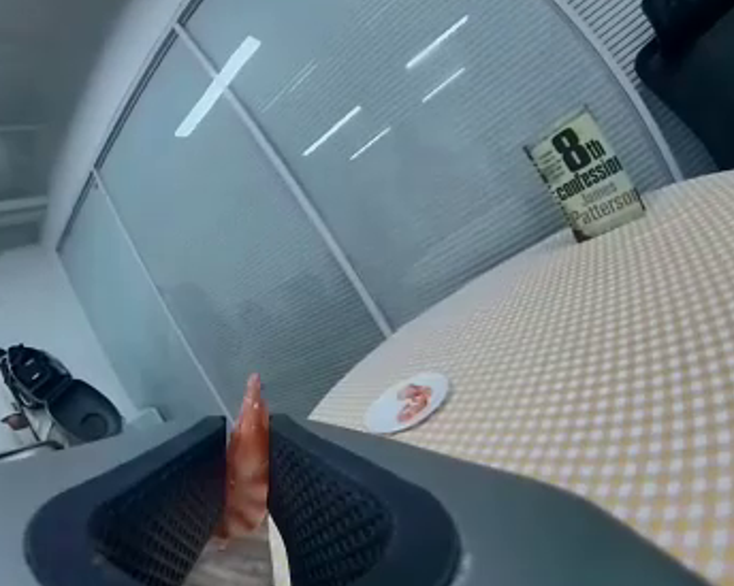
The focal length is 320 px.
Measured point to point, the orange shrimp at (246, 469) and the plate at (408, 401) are 1.6 feet apart.
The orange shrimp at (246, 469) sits 0.3 feet from the camera.
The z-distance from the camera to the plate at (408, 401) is 1.8 feet.
